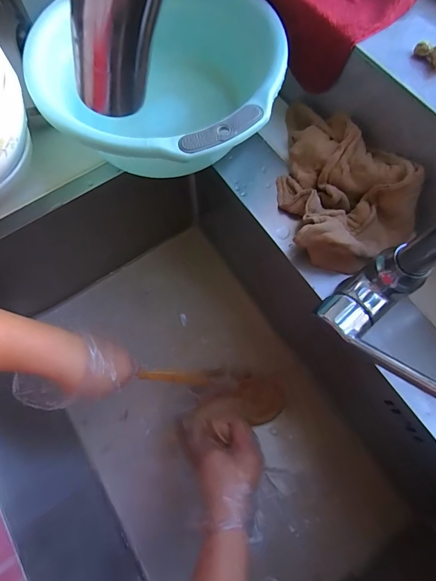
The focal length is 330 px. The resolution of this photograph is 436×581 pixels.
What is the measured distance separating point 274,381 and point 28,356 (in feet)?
1.114

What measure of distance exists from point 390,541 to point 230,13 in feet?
2.198

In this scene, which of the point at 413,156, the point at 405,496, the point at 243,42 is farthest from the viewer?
the point at 405,496

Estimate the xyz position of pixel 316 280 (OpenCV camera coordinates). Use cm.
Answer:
(10.4, -1.1, 36.1)

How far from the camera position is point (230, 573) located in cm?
31.1

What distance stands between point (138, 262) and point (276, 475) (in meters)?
0.392

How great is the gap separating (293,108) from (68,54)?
27.0 cm

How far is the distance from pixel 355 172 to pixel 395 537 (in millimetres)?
453

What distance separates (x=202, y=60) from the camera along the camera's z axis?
1.322ft

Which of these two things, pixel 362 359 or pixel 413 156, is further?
pixel 362 359

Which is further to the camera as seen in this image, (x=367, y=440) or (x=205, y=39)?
(x=367, y=440)

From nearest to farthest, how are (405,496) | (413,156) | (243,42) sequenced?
1. (413,156)
2. (243,42)
3. (405,496)

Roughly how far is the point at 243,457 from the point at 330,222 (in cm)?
26.6

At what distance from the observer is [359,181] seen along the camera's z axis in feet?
1.124

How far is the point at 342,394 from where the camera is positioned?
1.628 ft

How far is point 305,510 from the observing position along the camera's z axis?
1.561 feet

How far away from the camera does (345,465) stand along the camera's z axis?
48.1 cm

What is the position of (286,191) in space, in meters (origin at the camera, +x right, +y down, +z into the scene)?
(0.078, -0.114, 0.383)

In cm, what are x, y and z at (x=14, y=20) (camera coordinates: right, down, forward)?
(-29.9, -39.7, 46.7)

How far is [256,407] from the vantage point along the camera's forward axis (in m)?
0.495

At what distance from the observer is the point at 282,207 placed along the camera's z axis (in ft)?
1.230

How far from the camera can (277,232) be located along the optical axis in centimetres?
37.5

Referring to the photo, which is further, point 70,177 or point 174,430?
point 174,430
